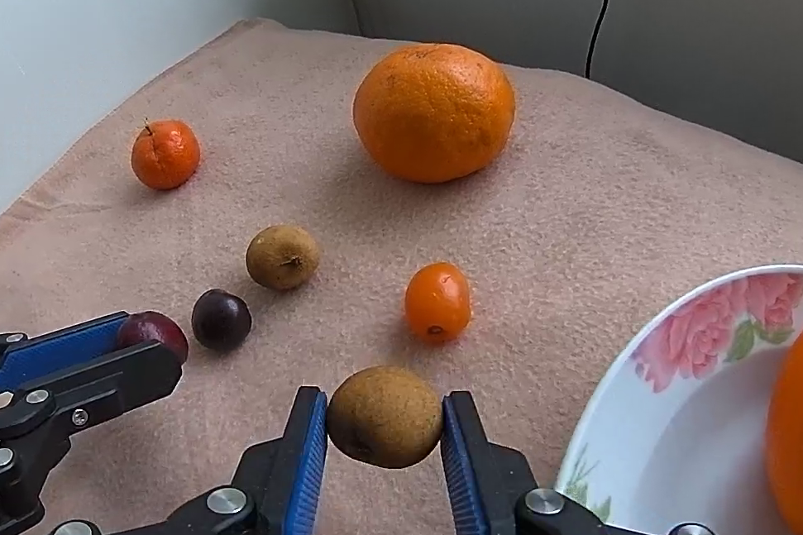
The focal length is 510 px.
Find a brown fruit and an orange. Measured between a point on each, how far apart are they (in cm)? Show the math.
Brown fruit: pixel (385, 419), depth ≈ 11.1 cm
Orange: pixel (432, 110), depth ≈ 19.3 cm
Difference across the image ≈ 9.9 cm
Depth difference = 19.3 - 11.1 = 8.2 cm
Distance = √(difference across the image² + depth difference²) = √(9.9² + 8.2²) = 12.9 cm
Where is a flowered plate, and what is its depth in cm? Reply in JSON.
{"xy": [666, 441], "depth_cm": 12.5}
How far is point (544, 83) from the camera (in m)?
0.257
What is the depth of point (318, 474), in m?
0.107
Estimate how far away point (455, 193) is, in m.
0.221
